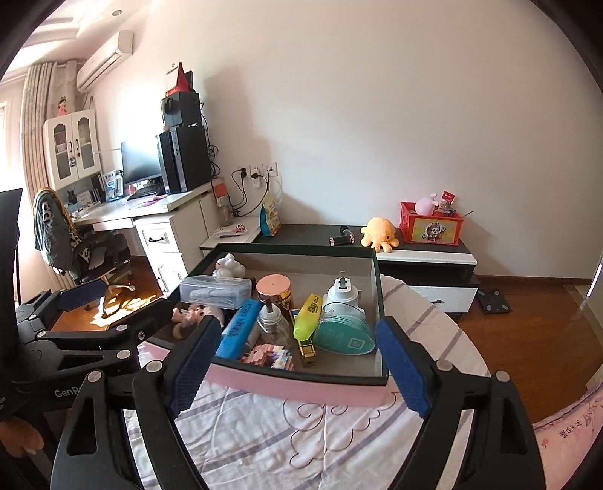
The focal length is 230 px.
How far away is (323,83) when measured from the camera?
38.42 inches

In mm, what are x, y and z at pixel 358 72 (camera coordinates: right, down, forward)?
(323, -978, 904)

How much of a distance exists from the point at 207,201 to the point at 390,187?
1.032 meters

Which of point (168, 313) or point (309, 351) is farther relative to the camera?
point (309, 351)

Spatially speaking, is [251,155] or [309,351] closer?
[309,351]

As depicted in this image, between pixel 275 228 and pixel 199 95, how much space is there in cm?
95.2

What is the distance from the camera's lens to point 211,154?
4.252 ft

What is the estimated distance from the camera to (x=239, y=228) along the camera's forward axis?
1.257 m

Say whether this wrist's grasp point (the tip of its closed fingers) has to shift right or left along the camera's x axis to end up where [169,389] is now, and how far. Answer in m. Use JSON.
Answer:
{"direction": "left", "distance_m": 0.043}

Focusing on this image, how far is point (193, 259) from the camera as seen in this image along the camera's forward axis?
44.98 inches

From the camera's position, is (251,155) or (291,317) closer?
(291,317)

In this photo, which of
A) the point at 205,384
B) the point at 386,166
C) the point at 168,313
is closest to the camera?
the point at 168,313

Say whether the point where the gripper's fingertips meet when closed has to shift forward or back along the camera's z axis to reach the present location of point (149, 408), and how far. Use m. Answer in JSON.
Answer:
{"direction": "back", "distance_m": 0.081}

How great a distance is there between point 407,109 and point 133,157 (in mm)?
1772

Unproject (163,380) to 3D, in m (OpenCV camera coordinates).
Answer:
(-0.046, 0.043, 0.063)

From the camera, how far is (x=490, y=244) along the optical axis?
115.5 centimetres

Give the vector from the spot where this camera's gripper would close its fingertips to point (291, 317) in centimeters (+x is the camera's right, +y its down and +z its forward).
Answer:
(-0.7, 3.8, 15.7)

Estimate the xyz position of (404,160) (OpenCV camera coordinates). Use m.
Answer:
(0.585, -0.530, 1.087)

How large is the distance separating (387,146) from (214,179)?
1.022 meters

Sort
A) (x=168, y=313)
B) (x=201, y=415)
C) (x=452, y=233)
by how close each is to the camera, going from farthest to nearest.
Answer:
(x=452, y=233), (x=201, y=415), (x=168, y=313)

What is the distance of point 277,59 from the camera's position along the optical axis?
93.9 cm

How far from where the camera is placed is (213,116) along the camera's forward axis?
1.168 meters

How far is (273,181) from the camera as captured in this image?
131.0 centimetres

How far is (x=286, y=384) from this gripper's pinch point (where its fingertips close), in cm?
9.6

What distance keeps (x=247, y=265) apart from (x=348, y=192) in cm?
99.8

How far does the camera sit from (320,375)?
17.5 centimetres

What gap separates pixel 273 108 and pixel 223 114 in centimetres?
32.1
